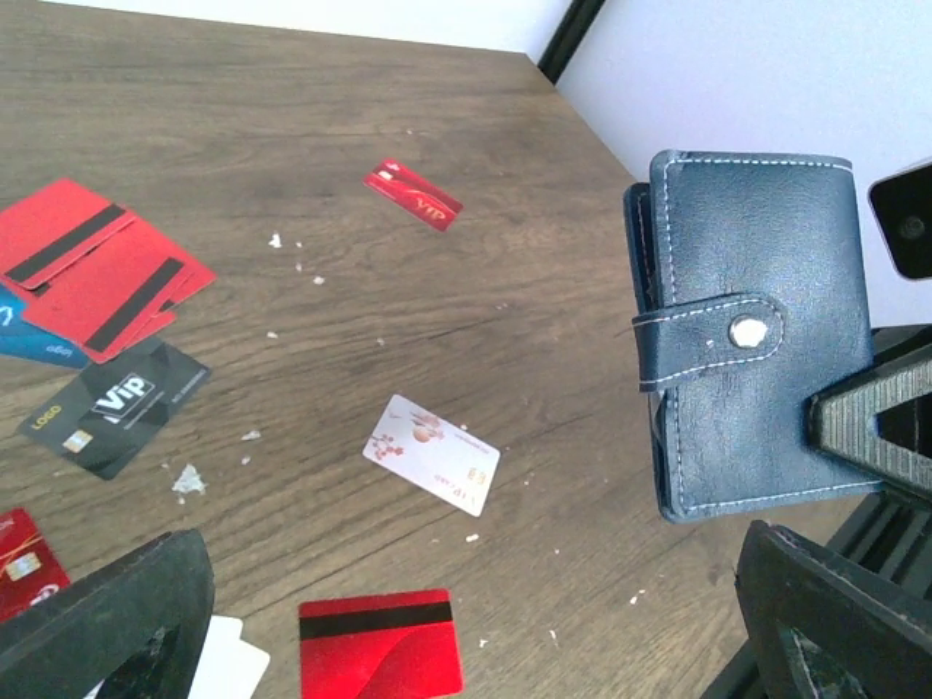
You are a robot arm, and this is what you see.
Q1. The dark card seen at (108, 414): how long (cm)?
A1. The maximum extent of the dark card seen at (108, 414) is roughly 8.2 cm.

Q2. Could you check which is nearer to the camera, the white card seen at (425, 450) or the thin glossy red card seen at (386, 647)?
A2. Weighing the white card seen at (425, 450) against the thin glossy red card seen at (386, 647) for camera distance, the nearer is the thin glossy red card.

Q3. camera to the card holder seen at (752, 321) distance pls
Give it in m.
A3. In camera coordinates, the card holder seen at (752, 321) has a depth of 0.160 m.

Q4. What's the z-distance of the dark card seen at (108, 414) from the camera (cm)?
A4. From the lens, the dark card seen at (108, 414) is about 30.7 cm away.

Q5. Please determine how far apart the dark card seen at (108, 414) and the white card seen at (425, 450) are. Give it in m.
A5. The distance from the dark card seen at (108, 414) to the white card seen at (425, 450) is 0.184 m.

